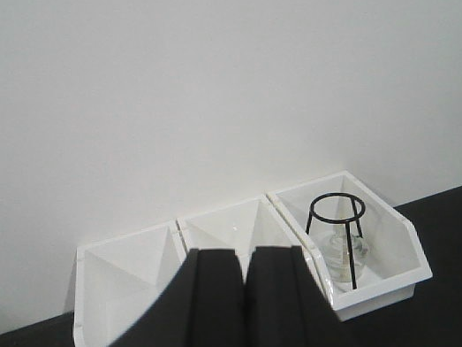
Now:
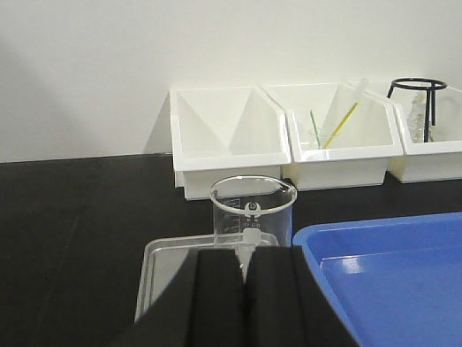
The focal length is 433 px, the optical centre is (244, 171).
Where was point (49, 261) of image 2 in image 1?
out of view
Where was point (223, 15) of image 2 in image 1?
[120, 165]
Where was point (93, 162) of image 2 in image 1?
[8, 342]
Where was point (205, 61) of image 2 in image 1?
[111, 212]
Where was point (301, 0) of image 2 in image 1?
[203, 131]
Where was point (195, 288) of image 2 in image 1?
on the gripper
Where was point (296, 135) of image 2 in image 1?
hidden
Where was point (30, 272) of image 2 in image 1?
out of view
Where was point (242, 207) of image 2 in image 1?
out of view
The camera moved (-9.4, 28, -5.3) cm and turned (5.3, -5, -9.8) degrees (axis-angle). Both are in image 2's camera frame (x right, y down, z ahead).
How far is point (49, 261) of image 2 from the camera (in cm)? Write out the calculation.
In image 1: out of view, so can't triangulate
Estimated depth ≈ 46.1 cm
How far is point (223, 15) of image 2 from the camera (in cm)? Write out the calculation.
In image 1: (120, 165)
Lens distortion: small
Without the rotation = (120, 165) rotated by (-5.3, 5, 9.8) degrees = (159, 187)
Shift in y = 187 − 15 = 172 px
Pixels from centre = 187 − 171 = 16 px
Depth = (focal length × move down − pixels from centre × move ahead) / shift = (433 × 28 − 16 × (-5.3)) / 172 = (12124 − (-84.8)) / 172 = 12208.8 / 172 = 71.0 cm
